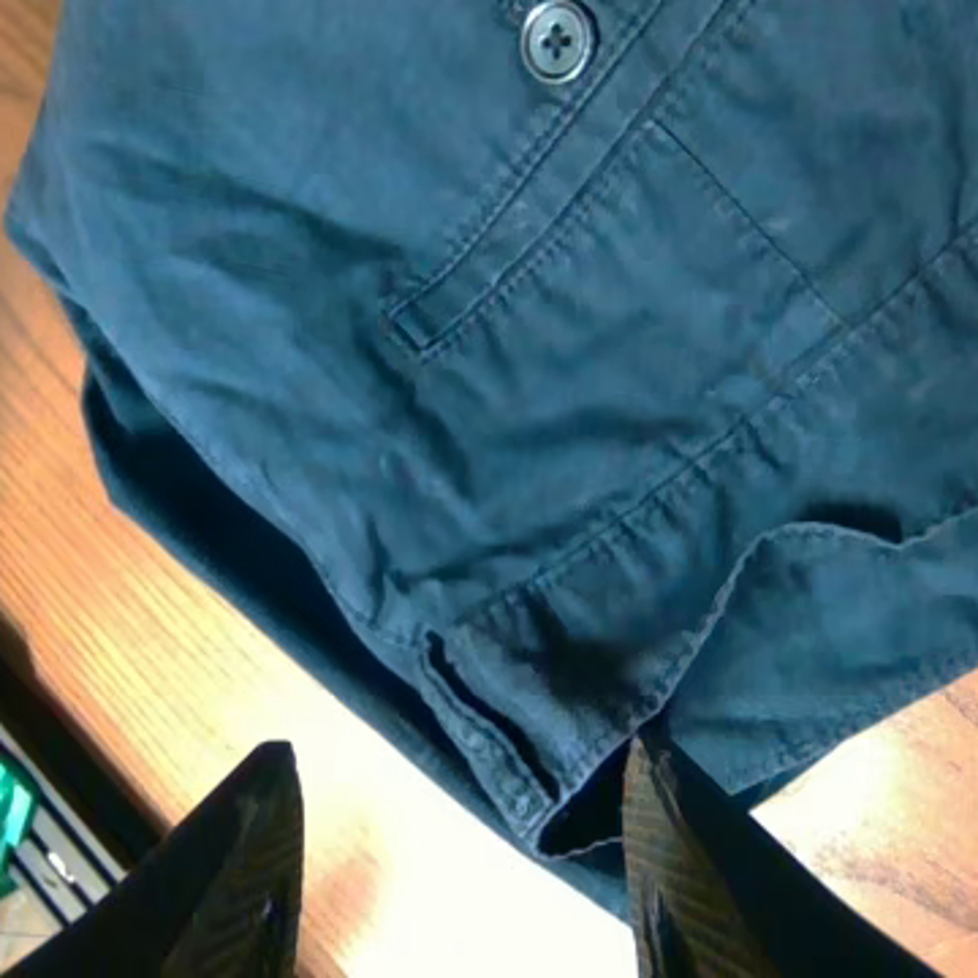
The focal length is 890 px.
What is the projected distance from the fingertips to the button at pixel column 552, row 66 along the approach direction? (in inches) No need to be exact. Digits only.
4

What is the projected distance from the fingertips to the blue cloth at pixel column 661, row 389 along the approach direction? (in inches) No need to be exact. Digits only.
4

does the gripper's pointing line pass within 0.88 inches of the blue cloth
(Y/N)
N

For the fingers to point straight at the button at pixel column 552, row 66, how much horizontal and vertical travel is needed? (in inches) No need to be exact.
1 right, then 3 up

